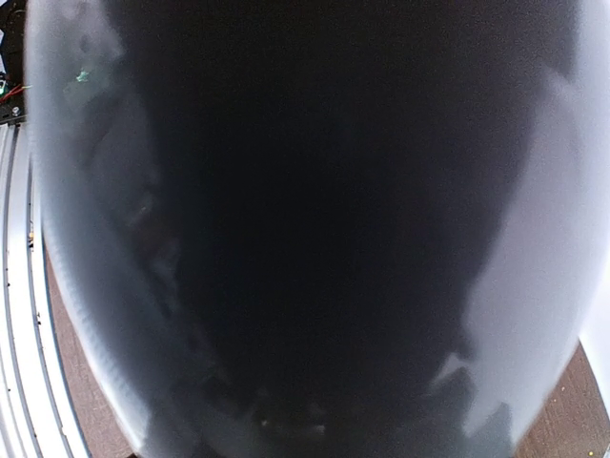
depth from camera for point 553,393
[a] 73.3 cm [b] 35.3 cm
b
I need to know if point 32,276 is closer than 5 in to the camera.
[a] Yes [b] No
b
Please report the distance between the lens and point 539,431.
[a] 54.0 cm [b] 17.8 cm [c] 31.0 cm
c
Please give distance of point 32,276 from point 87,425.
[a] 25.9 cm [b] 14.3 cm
b
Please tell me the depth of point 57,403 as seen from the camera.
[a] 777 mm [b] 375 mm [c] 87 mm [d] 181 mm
d
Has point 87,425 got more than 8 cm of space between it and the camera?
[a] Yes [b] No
a
